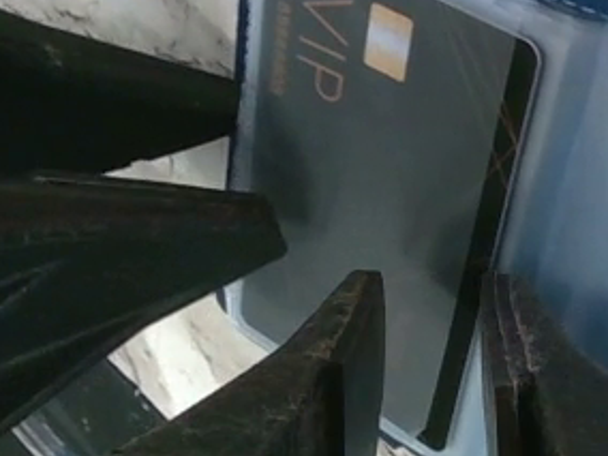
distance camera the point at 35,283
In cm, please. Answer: Roughly 15.6 cm from the viewpoint.
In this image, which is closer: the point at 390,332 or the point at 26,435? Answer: It looks like the point at 390,332 is nearer.
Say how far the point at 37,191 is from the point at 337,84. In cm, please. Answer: I get 5.1 cm.
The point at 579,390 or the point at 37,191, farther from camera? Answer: The point at 37,191, it's more distant.
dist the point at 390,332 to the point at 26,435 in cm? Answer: About 21.5 cm, straight-line.
